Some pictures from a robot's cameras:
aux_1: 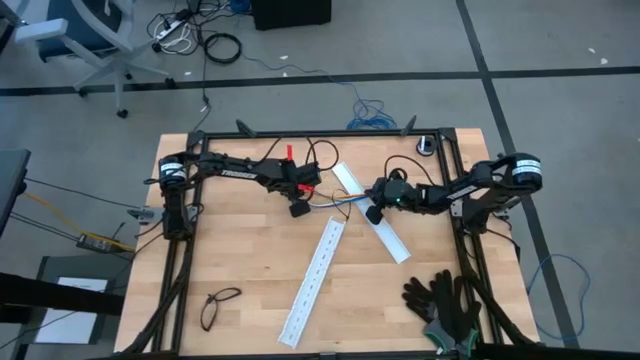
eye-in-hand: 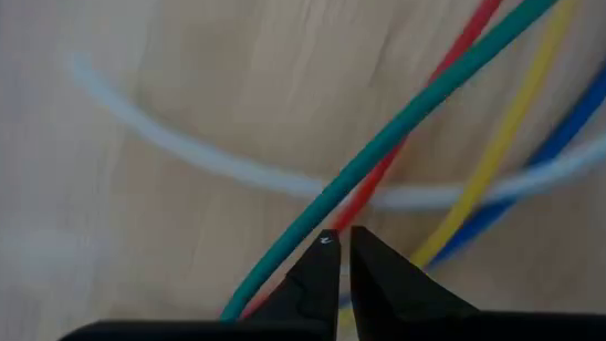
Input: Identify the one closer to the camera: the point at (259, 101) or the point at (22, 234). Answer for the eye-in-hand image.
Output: The point at (259, 101)
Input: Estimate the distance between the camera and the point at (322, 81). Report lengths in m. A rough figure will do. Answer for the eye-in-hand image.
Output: Approximately 0.12 metres
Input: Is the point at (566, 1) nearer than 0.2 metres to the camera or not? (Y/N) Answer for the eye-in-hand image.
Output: Y
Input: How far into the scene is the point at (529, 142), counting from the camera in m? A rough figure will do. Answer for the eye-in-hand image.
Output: Approximately 0.11 metres
